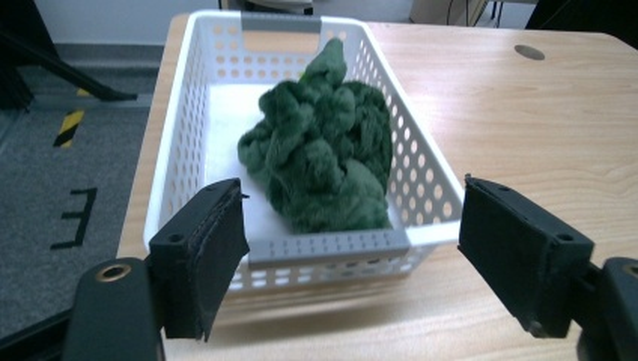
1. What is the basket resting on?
A light wood-look tabletop
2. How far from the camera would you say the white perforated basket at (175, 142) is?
~7.8 inches.
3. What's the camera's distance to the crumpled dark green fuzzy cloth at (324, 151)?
~7.7 inches.
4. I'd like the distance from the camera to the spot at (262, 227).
~9.6 inches.
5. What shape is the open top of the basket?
Roughly rectangular
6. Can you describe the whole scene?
A white plastic basket with holes in its sides sits on a light wood-look table, holding a bunched-up, fuzzy dark green item. Two black gripper fingers reach in from the left and right in the foreground. A grey floor with some black markings and a yellow-and-black striped mark is visible to the left.
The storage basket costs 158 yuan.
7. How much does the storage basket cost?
The storage basket costs 158 yuan.
